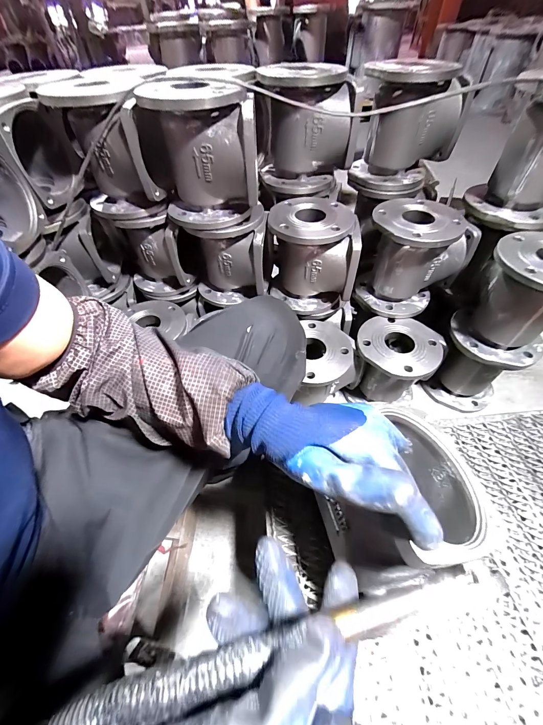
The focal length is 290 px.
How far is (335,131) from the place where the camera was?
0.56 m

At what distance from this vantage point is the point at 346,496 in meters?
0.19

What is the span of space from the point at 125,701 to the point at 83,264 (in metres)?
0.76

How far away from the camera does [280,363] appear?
35.1 cm

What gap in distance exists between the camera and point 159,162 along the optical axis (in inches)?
22.73

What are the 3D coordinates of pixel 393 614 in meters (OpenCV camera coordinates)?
(0.073, 0.151, 0.175)

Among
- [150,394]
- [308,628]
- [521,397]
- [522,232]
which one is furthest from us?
[521,397]

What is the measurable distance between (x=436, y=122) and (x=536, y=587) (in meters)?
0.81

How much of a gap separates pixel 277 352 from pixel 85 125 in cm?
55.3

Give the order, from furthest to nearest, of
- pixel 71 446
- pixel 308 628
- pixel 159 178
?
pixel 159 178 → pixel 71 446 → pixel 308 628

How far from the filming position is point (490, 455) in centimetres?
48.8

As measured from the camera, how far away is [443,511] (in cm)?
33.3

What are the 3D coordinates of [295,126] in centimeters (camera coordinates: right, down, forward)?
(4.7, -47.0, 58.1)

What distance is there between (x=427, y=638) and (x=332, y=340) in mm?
486

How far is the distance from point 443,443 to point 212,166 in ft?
1.80

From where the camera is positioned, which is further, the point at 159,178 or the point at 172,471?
the point at 159,178

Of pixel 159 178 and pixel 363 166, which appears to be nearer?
pixel 159 178

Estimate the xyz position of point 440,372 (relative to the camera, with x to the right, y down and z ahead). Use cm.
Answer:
(43.0, 2.5, 74.2)

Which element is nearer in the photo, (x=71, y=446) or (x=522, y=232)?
(x=71, y=446)

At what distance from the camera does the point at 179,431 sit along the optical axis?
0.854 feet

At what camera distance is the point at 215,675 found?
15.5 cm

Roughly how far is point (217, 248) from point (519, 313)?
594 millimetres

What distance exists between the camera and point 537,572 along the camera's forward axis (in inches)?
15.33
